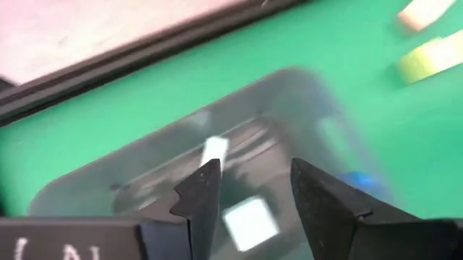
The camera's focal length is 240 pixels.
**Tell me whether the hand should shift up or down, as the wrist camera sees it, to point at the mint cube.
[a] down [b] up**
[a]

**How far in front of the end effector tip, along its axis, is the mint cube? Roughly is fine.**
2 inches

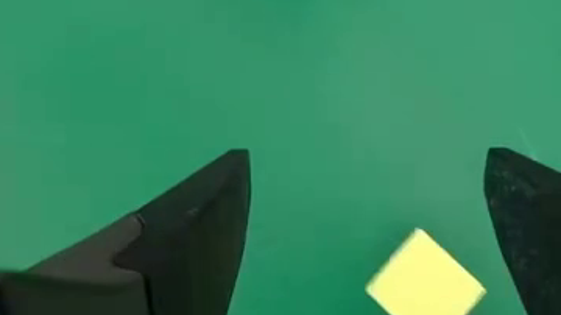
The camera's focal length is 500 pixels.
**Tell me whether the hand should shift up or down, as the wrist camera sees it, to point at the small yellow-green block.
[a] down [b] up**
[a]

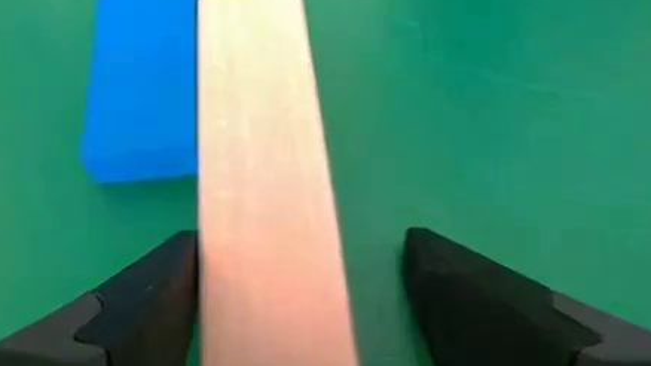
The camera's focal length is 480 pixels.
**Tell me whether the hand should shift up or down, as the wrist camera sees it, to point at the tan bar.
[a] up [b] down**
[a]

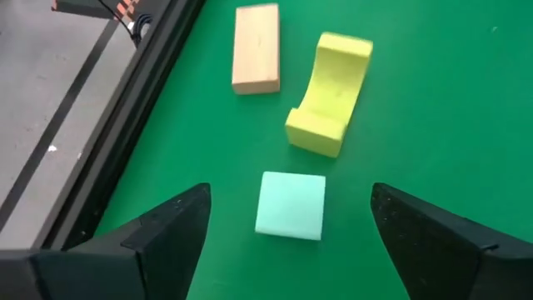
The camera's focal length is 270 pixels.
**Tell me whether the hand should shift up or down, as the wrist camera sees it, to point at the tan bar.
[a] up [b] down**
[a]

